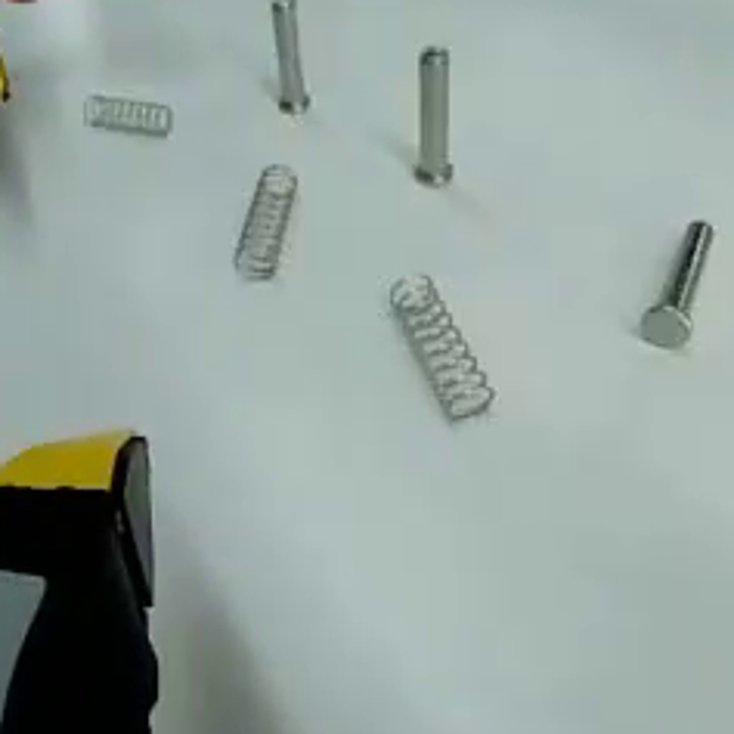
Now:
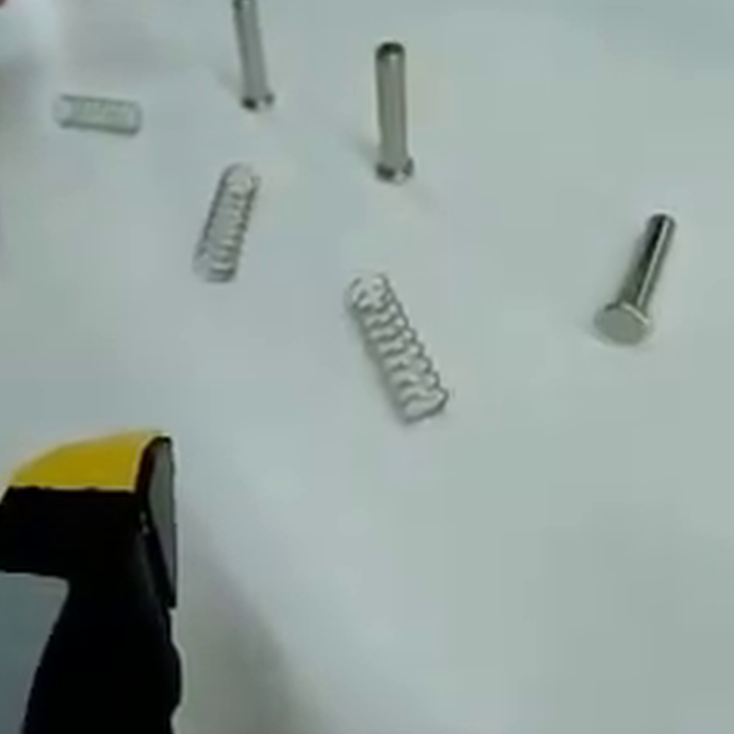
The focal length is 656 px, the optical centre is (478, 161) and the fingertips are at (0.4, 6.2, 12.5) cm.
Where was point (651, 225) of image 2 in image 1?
[690, 231]
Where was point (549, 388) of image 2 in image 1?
[591, 392]
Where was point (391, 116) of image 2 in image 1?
[432, 120]
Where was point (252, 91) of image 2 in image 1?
[289, 94]
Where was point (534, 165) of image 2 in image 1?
[572, 171]
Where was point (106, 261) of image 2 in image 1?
[141, 258]
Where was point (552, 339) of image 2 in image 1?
[595, 342]
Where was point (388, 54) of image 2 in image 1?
[432, 58]
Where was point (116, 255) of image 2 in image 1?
[150, 252]
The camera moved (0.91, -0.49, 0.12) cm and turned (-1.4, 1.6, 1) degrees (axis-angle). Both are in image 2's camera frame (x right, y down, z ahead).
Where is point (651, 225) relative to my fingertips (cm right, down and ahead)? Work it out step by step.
Match in image 1: (690, 231)
Lens distortion: too large to triangulate
Depth: about 24.7 cm
Right of the camera: about 6.7 cm
Down from the camera: about 2.5 cm
From the fingertips = (right, down, depth) - fingertips = (6.7, 2.5, 24.7) - (0.4, 6.2, 12.5) = (6.3, -3.7, 12.2) cm
Between the fingers? no
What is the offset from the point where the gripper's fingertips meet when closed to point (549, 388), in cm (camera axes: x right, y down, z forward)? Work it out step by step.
Match in image 1: (591, 392)
Lens distortion: too large to triangulate
Depth: about 19.3 cm
Right of the camera: about 2.2 cm
Down from the camera: about 7.0 cm
From the fingertips = (right, down, depth) - fingertips = (2.2, 7.0, 19.3) - (0.4, 6.2, 12.5) = (1.8, 0.8, 6.8) cm
Between the fingers? no
